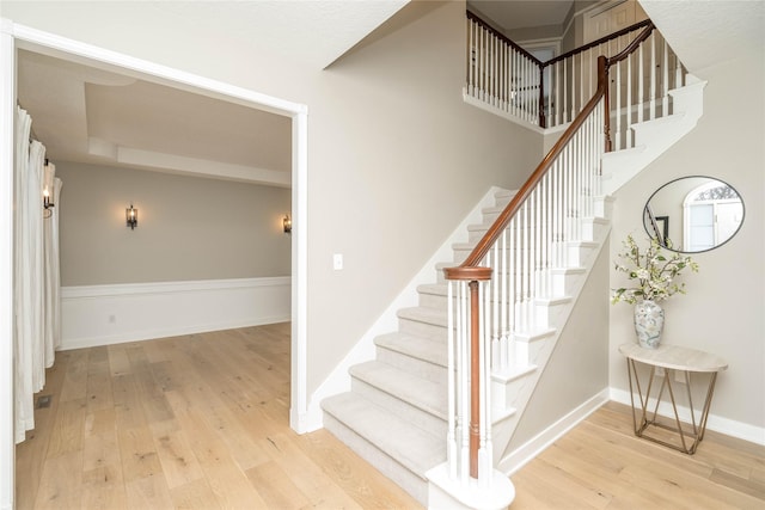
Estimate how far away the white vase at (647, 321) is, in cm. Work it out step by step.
Endpoints: (649, 299), (649, 348)
Physical size ≈ 36.2 cm
Apparent size = 348 - 299 = 49 px
Focal length ≈ 360 px
Distance = focal length * physical size / apparent size = 360 * 36.2 / 49 = 266.0 cm
